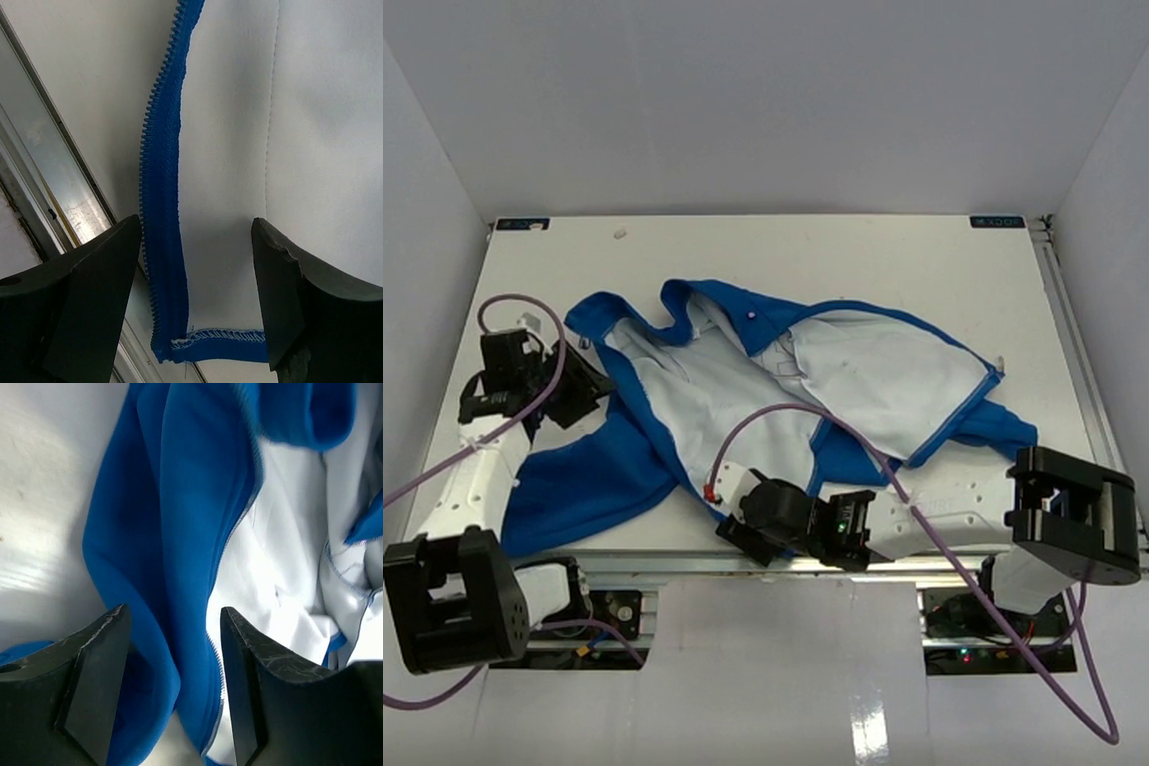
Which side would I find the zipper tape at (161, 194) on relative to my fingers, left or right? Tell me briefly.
Left, no doubt.
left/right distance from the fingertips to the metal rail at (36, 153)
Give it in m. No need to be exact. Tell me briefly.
0.08 m to the left, more or less.
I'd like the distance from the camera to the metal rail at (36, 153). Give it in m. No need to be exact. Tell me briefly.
Roughly 0.16 m.
